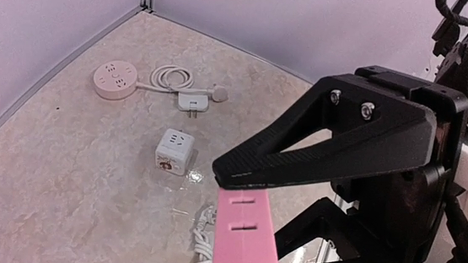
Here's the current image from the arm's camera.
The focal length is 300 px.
Horizontal move in the image needed to bring the round pink socket hub to the white corded plug: right.
Vertical direction in the photo, the round pink socket hub to the white cube socket: down.
Shifting the white corded plug near (219, 93) onto where the white cube socket near (175, 152) is means going, along the camera's axes, 6.2 cm to the left, 13.6 cm down and 17.8 cm back.
